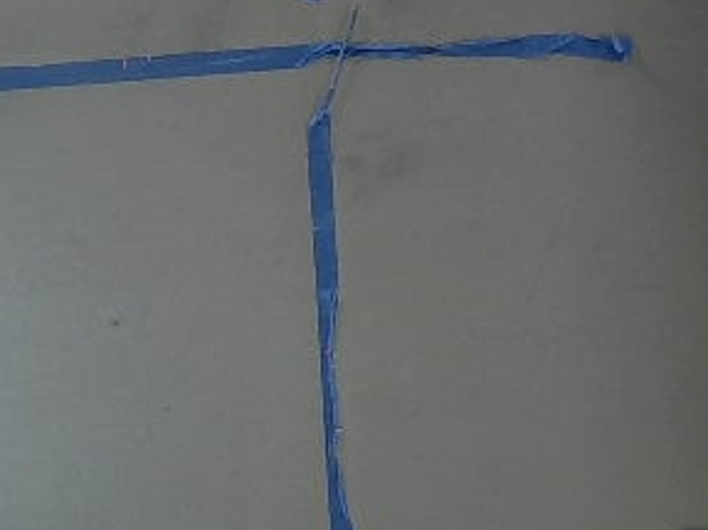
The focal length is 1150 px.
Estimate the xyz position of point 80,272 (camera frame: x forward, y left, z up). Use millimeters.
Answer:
(486, 117, -4)

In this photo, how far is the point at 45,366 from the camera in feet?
1.61

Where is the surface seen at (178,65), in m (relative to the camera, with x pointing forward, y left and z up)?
(0.477, 0.074, 0.085)

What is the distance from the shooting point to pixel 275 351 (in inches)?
19.71

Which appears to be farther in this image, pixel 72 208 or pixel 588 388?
pixel 588 388

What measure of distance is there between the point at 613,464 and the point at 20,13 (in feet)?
1.06

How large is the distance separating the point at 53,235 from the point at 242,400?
10.9 cm

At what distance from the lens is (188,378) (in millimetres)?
499

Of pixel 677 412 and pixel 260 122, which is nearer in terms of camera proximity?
pixel 260 122

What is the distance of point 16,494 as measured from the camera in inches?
19.63

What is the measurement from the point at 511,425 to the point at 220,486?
0.425 ft

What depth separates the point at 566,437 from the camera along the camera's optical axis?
0.52m

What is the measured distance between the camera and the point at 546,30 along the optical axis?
19.33 inches

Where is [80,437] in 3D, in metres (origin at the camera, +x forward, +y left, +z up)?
(0.498, 0.119, -0.075)

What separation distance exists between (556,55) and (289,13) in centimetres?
11.5

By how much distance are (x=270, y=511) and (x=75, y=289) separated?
0.423 ft

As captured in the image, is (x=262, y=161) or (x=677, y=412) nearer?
(x=262, y=161)

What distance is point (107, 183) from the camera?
0.48 meters

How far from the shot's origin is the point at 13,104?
0.47 metres

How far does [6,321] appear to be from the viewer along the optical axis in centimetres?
48.6

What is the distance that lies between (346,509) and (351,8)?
0.22m
